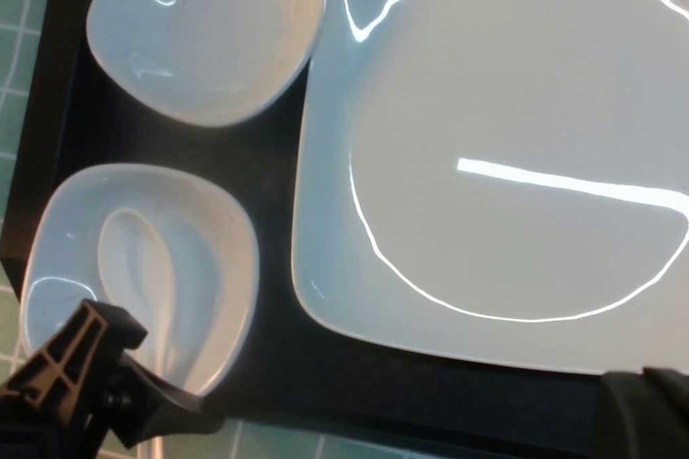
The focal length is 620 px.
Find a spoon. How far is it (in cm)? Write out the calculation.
Position in the image: (135, 266)
Edge pixels: (112, 213), (167, 343)
Apparent size = √((167 - 112)² + (343 - 213)²) = 141 px
True size ≈ 7.8 cm
Depth = focal length × true size / apparent size = 620 × 7.8 / 141 = 34.3 cm
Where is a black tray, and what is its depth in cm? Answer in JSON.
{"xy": [403, 388], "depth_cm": 33.3}
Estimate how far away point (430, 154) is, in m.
0.344
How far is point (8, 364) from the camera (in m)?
0.364
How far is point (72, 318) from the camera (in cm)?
23.3
